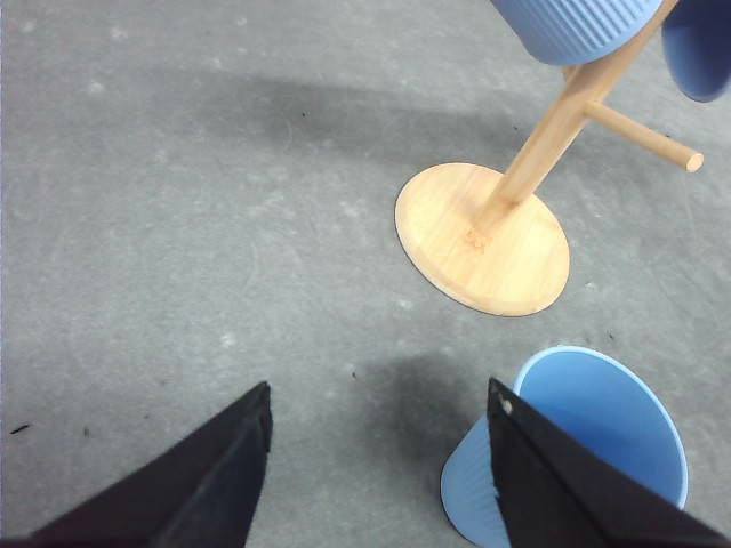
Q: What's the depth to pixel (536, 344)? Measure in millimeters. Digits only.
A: 389
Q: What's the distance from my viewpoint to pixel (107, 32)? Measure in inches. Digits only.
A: 17.4
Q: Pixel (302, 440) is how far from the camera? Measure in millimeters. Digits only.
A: 296
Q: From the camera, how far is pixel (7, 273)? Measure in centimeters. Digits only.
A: 30.0
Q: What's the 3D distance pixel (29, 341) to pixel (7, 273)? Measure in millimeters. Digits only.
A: 48
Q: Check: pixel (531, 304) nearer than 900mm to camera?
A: Yes.
